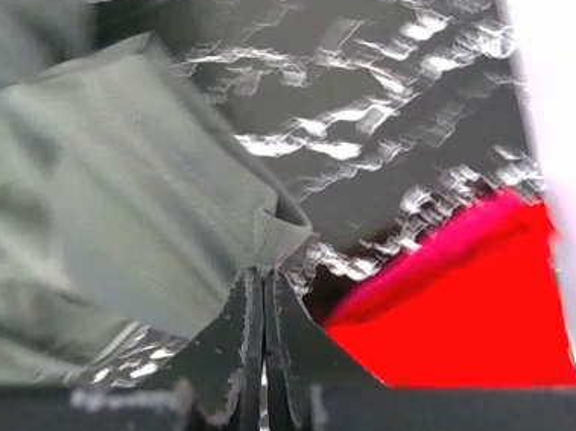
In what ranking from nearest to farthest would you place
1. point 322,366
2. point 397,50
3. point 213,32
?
point 322,366
point 213,32
point 397,50

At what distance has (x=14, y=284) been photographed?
15.36 inches

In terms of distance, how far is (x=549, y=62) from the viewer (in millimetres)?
497

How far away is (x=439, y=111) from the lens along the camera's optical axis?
50.2 centimetres

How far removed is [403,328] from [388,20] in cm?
23.9

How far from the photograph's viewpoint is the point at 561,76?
493mm

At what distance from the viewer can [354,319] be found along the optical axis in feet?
1.542

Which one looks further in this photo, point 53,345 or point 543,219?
point 543,219

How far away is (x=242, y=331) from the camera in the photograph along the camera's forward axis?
10.4 cm

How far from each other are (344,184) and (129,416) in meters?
0.447

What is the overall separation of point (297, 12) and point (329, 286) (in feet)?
0.725

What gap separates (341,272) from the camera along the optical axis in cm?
50.4

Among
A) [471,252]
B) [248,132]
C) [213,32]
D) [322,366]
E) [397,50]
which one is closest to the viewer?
[322,366]

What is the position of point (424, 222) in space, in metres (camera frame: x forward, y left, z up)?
(0.529, -0.120, -0.006)

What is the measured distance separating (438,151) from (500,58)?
97mm

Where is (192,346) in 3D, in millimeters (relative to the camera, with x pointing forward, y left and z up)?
(93, 15, -21)

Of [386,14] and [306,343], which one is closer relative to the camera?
[306,343]

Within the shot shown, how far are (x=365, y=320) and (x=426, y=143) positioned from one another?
159mm

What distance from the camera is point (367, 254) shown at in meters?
0.511

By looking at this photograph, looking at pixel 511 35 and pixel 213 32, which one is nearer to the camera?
pixel 213 32

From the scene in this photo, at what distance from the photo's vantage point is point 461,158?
0.527 meters

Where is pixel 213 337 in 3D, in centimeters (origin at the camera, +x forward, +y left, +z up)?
(9.8, 1.2, -2.0)

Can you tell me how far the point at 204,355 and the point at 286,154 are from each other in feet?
1.204
